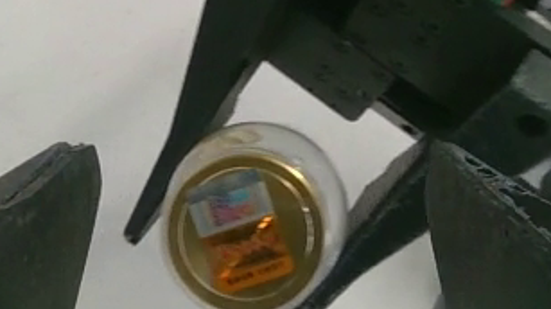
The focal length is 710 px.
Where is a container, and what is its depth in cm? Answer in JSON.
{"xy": [253, 218], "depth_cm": 16.1}
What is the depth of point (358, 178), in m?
0.505
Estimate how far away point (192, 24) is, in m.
0.527
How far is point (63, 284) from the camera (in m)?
0.125
